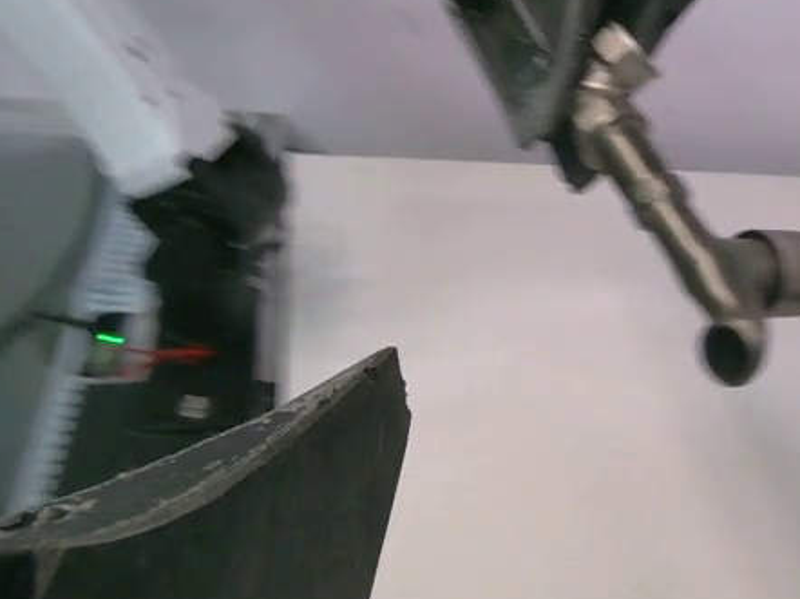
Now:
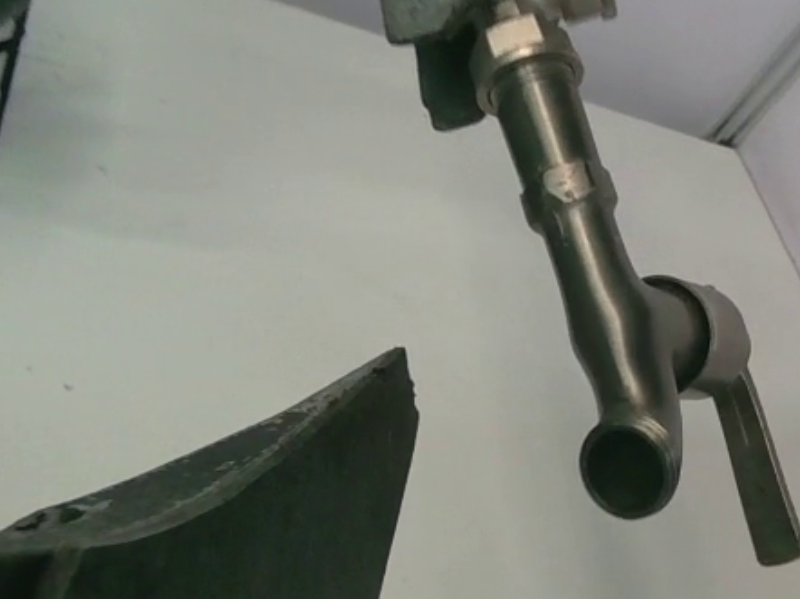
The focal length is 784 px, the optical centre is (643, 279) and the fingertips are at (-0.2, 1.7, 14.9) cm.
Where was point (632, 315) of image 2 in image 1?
[715, 255]
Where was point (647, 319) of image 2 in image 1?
[728, 258]
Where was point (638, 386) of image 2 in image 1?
[727, 296]
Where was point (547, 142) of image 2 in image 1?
[631, 168]
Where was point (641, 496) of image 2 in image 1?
[733, 373]
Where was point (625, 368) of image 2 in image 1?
[714, 285]
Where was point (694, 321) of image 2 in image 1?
[766, 254]
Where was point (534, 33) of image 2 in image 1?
[606, 107]
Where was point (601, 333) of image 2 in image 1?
[695, 271]
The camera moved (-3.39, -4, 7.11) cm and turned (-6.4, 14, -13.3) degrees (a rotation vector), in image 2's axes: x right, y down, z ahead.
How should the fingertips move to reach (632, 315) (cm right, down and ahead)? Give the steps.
Match in image 1: (715, 255)
Lens distortion: small
With the camera's turn undone = (715, 255) rotated by (6.4, -14, 13.3) degrees = (538, 162)
Parallax in y = 162 − 315 = -153 px
Pixels from centre = 162 − 279 = -117 px
Depth = (focal length × move down − pixels from centre × move ahead) / parallax = (784 × (-4) − (-117) × 7.11) / (-153) = (-3136 − (-831.87)) / (-153) = -2304.13 / (-153) = 15.1 cm
Right of the camera = (x − centre x) × depth / focal length = (632 − 643) × 15.1 / 784 = -0.2 cm
Down from the camera = (y − centre y) × depth / focal length = (315 − 279) × 15.1 / 784 = 0.7 cm
Offset = (right, down, depth) − fingertips = (-0.2, 0.7, 15.1) − (-0.2, 1.7, 14.9) = (0.0, -1.0, 0.2) cm
Would closing now pinch that exact spot? maybe
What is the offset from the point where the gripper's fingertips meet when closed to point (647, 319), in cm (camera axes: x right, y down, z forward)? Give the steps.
Match in image 1: (728, 258)
Lens distortion: small
With the camera's turn undone = (728, 258) rotated by (6.4, -14, 13.3) degrees = (550, 168)
Parallax in y = 168 − 319 = -151 px
Pixels from centre = 168 − 279 = -111 px
Depth = (focal length × move down − pixels from centre × move ahead) / parallax = (784 × (-4) − (-111) × 7.11) / (-151) = (-3136 − (-789.21)) / (-151) = -2346.79 / (-151) = 15.5 cm
Right of the camera = (x − centre x) × depth / focal length = (647 − 643) × 15.5 / 784 = 0.1 cm
Down from the camera = (y − centre y) × depth / focal length = (319 − 279) × 15.5 / 784 = 0.8 cm
Offset = (right, down, depth) − fingertips = (0.1, 0.8, 15.5) − (-0.2, 1.7, 14.9) = (0.3, -0.9, 0.6) cm
Would closing now pinch that exact spot? maybe
